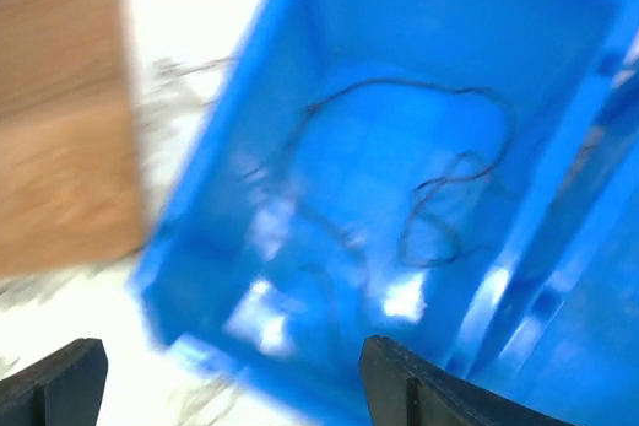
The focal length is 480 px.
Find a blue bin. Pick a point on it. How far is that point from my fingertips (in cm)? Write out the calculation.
Where the fingertips would meet: at (232, 347), depth ~ 14.9 cm
Blue bin: at (394, 133), depth ~ 30.8 cm
Ahead = object depth - fingertip depth = 30.8 - 14.9 = 15.9 cm
Right of the fingertips ~ 9.7 cm
Down from the fingertips ~ -11.6 cm
Total distance = sqrt(ahead**2 + right**2 + down**2) = sqrt(15.9**2 + 9.7**2 + (-11.6)**2) = 21.9 cm
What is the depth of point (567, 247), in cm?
18.6
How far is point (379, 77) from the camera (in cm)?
31.1
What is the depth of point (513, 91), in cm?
27.3
